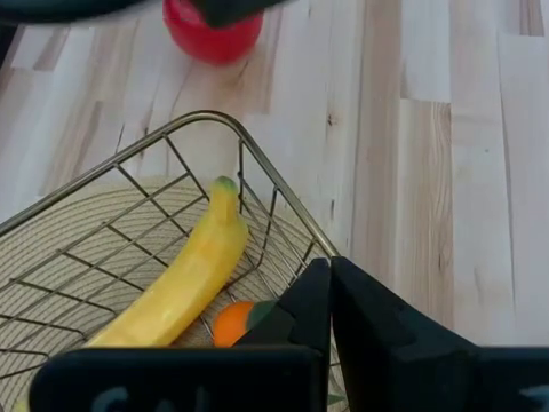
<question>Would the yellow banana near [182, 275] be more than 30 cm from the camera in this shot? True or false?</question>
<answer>false</answer>
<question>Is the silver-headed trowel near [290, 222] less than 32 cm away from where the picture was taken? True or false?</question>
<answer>No silver-headed trowel in view, so I can't say.</answer>
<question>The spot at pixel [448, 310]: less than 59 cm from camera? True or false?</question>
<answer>true</answer>
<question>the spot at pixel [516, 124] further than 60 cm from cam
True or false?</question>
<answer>false</answer>
